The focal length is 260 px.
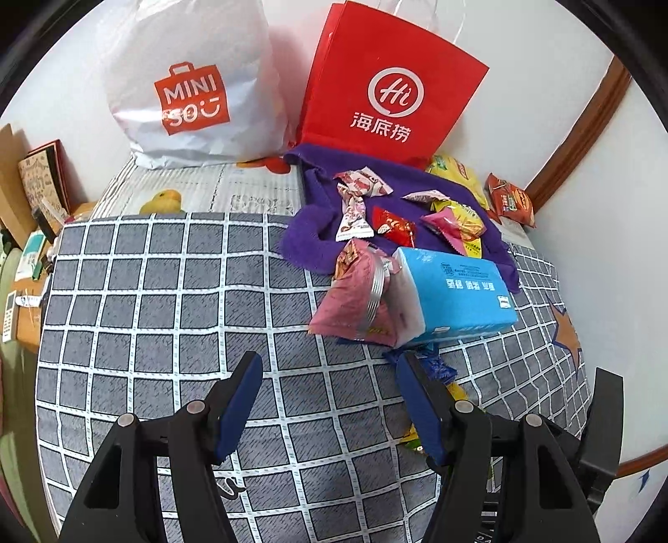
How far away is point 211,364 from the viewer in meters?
0.184

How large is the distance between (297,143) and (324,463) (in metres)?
0.430

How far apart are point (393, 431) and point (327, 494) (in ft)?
0.259

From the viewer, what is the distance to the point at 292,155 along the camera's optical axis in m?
0.324

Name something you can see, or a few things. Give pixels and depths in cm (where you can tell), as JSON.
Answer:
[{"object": "red paper bag", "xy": [392, 87], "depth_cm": 27.1}, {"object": "white Miniso bag", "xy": [192, 83]}, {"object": "yellow chip bag", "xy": [459, 175], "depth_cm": 44.1}, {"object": "orange packet", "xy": [511, 200], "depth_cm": 50.0}, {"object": "pink packet", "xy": [355, 292], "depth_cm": 21.1}, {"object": "purple cloth", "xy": [309, 234], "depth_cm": 23.6}]

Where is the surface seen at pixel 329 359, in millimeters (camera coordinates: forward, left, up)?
(218, -1, -61)

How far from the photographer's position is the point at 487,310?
227 mm

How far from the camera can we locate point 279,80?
264 millimetres

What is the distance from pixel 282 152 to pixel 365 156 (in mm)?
133

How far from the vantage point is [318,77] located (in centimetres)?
25.5

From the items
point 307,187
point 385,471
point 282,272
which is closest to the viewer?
point 385,471

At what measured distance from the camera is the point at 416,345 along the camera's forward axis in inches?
9.24

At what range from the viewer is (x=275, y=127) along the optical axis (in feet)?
1.016

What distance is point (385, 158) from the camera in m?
0.379

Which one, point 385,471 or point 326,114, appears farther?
point 326,114

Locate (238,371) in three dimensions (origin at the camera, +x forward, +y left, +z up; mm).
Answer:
(94, 36, -32)

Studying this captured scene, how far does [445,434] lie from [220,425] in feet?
0.229

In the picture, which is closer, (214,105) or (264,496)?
(264,496)
